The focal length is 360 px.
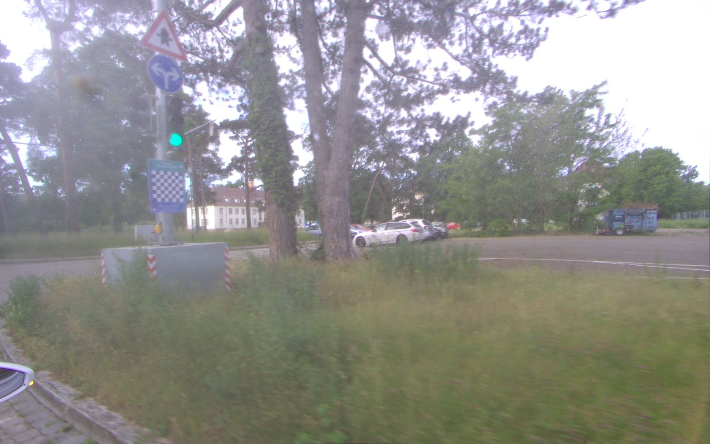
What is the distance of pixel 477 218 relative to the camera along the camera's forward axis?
2815 centimetres

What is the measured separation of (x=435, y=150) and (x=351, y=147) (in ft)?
20.2

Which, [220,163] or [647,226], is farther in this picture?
[220,163]

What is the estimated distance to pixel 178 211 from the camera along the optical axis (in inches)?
248

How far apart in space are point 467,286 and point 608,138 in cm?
2368

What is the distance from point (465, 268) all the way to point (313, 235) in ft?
89.1

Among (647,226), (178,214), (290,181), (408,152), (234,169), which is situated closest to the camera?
(178,214)

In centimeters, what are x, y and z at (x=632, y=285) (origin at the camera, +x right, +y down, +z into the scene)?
(421, 82, 552)

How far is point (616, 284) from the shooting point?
17.8ft

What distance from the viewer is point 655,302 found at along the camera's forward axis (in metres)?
4.57

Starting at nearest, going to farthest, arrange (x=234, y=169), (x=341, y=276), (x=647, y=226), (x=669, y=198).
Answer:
1. (x=341, y=276)
2. (x=647, y=226)
3. (x=234, y=169)
4. (x=669, y=198)

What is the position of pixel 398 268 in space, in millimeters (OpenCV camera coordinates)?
(848, 763, 7228)

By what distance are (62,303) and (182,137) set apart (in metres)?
2.94

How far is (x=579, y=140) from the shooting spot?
78.2 feet

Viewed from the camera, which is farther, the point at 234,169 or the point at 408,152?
the point at 234,169

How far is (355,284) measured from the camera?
20.4ft

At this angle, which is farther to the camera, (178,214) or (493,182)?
(493,182)

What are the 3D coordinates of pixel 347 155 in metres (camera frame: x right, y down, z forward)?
(-0.21, -1.80, 9.30)

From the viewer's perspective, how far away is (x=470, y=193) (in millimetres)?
25978

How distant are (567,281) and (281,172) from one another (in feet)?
20.8

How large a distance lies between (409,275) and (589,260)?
677 centimetres

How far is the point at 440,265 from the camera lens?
21.0 ft

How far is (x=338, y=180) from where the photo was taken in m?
9.21
